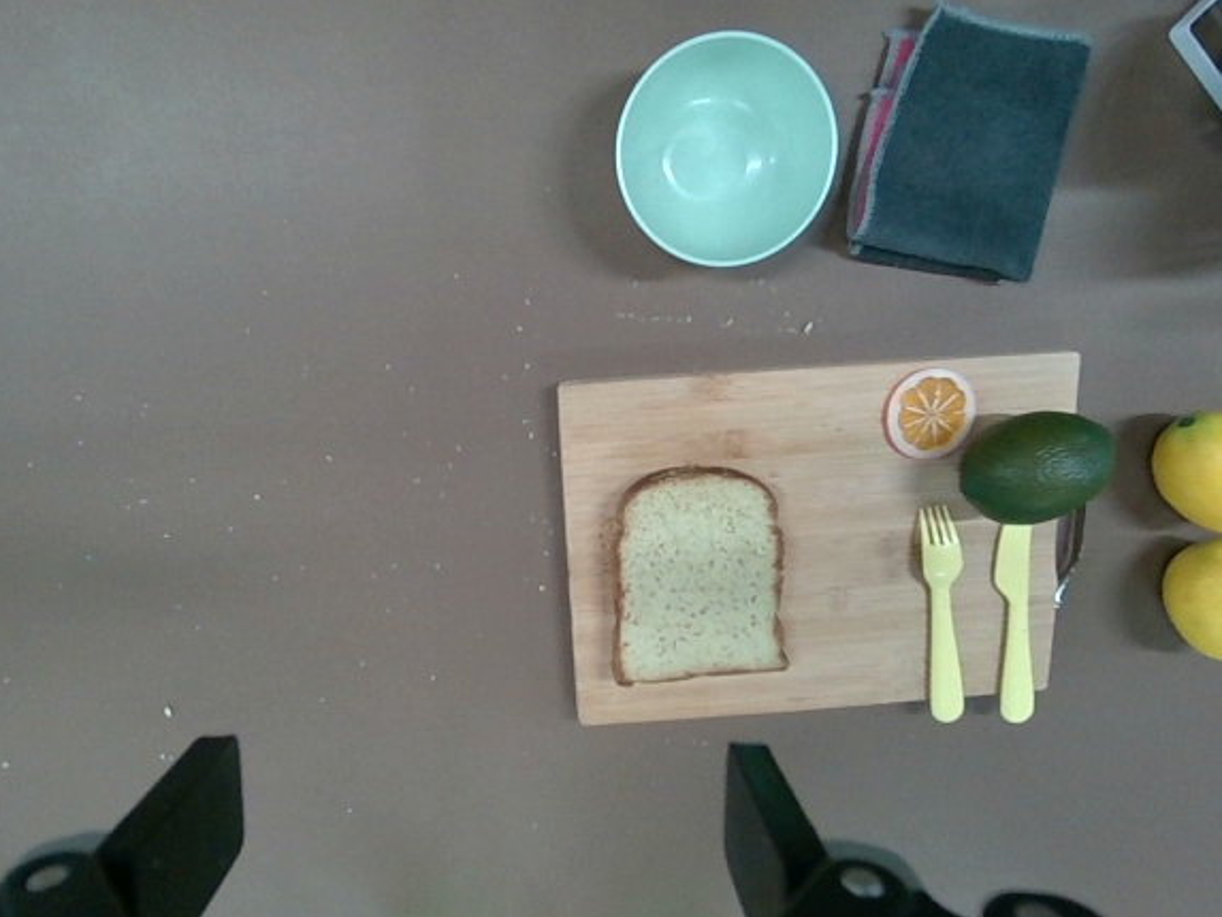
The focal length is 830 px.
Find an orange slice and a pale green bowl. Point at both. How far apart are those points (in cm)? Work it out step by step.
Orange slice: at (930, 410), depth ≈ 51.5 cm
Pale green bowl: at (726, 139), depth ≈ 47.9 cm
Difference in the image plane ≈ 20.7 cm
Depth difference = 51.5 − 47.9 = 3.6 cm
Distance = √(difference in the image plane² + depth difference²) = √(20.7² + 3.6²) = 21.0 cm
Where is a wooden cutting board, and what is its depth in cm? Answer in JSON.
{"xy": [802, 431], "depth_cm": 52.2}
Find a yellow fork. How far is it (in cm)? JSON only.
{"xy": [939, 542], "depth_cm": 53.2}
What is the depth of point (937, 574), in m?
0.537
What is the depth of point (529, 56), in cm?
47.8
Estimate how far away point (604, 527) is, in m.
0.536
